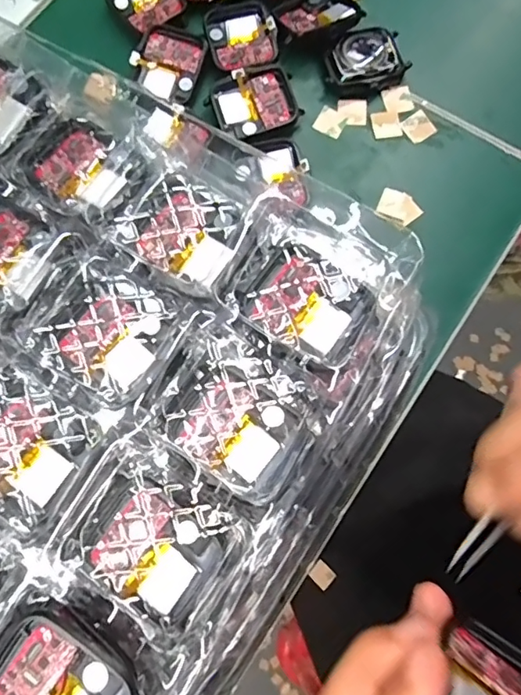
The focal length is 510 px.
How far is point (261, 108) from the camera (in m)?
0.270
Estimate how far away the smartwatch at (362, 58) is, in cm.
28.3
